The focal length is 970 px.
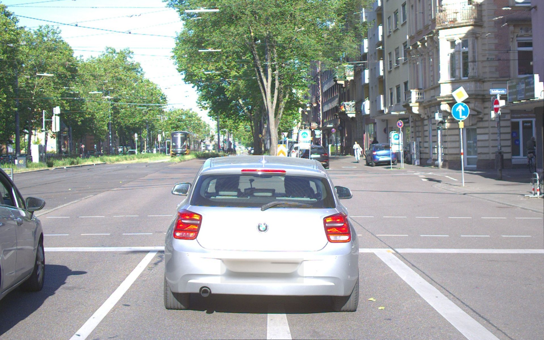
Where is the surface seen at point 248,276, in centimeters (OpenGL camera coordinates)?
(-18, -93, -831)

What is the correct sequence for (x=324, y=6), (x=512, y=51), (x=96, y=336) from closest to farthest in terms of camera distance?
(x=96, y=336) < (x=512, y=51) < (x=324, y=6)

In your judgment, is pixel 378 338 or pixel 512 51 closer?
pixel 378 338

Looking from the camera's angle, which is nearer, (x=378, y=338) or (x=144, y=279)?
(x=378, y=338)

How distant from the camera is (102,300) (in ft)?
31.2

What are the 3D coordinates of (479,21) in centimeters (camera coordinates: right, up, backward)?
(1111, 764, -5147)

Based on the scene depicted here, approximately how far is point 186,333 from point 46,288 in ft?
8.01

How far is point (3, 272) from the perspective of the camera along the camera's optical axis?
7724mm

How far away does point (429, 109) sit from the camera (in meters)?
61.1

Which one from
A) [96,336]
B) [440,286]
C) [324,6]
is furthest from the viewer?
[324,6]

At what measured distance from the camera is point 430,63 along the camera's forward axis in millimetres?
62650

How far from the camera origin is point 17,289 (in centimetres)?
851

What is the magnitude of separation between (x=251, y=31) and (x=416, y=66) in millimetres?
11963

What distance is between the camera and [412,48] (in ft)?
228

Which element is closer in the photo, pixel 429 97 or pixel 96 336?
pixel 96 336

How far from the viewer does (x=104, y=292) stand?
9912 mm

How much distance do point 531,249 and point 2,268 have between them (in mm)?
9089

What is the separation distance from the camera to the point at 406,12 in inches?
2784

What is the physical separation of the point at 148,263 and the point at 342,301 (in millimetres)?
4057

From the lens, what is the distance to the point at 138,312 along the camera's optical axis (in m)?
8.81

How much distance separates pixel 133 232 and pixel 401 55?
60.0 metres

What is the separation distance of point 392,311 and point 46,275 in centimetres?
354

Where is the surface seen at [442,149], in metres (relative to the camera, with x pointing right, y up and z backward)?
(10.27, 1.02, -57.74)
